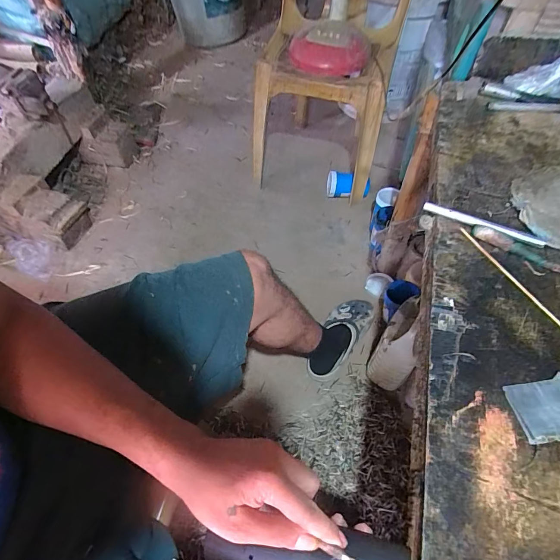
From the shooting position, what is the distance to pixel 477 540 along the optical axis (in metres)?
0.275

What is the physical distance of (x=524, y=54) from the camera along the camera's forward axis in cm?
67.9

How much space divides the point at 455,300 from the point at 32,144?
4.312ft

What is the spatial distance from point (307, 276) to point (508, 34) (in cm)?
69.5

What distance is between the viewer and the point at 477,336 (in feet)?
1.290

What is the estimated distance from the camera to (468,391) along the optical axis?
354mm

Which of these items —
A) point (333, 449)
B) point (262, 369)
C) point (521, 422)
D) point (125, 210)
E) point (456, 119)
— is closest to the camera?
point (521, 422)

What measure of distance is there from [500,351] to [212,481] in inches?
13.30

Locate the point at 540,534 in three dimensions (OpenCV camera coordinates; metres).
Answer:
(0.228, 0.224, 0.278)

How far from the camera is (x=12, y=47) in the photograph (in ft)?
4.918

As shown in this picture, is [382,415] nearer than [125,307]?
No

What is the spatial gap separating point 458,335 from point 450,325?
15 millimetres

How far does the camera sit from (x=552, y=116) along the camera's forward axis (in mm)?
639

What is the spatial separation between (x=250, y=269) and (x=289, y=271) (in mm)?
589

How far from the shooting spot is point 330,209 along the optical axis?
1266 mm

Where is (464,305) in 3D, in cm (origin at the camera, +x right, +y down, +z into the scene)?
(22.5, 3.4, 41.8)

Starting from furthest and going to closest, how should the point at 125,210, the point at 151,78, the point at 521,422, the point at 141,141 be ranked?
the point at 151,78 → the point at 141,141 → the point at 125,210 → the point at 521,422

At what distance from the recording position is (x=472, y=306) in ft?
1.367

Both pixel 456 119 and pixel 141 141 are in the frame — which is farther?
pixel 141 141

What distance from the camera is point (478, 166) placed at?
22.48 inches

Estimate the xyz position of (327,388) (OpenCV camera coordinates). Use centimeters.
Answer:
(12.6, 29.4, 88.2)

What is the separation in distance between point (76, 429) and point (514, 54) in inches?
35.99
